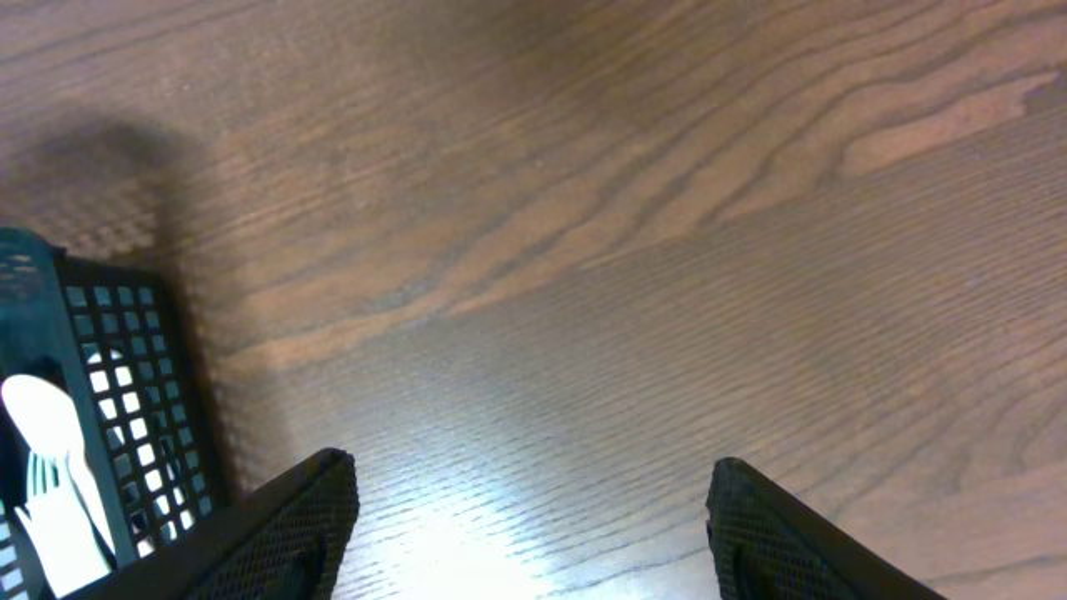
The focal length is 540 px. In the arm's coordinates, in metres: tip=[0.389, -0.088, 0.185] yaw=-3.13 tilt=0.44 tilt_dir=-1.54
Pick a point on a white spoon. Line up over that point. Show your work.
White spoon: at (39, 402)
Going straight down, the gripper lands at: (534, 366)
Error right in the image ≈ -0.261 m
Error up in the image ≈ -0.020 m
Image right, in the arm's axes = (cos(yaw), sin(yaw)) = (cos(-3.13), sin(-3.13)) = (-1.000, -0.012)
Image up, in the arm's axes = (-sin(yaw), cos(yaw)) = (0.012, -1.000)
Move = error right × image right + error up × image up = -0.261 × (-1.000, -0.012) + (-0.020) × (0.012, -1.000) = (0.261, 0.023) m
New position = tip + move = (0.389, -0.088) + (0.261, 0.023) = (0.650, -0.065) m
Length of the move = √(0.261² + 0.023²) = 0.262 m
Already lined up (within 0.02 m)? 0.262 ≥ 0.02, so no
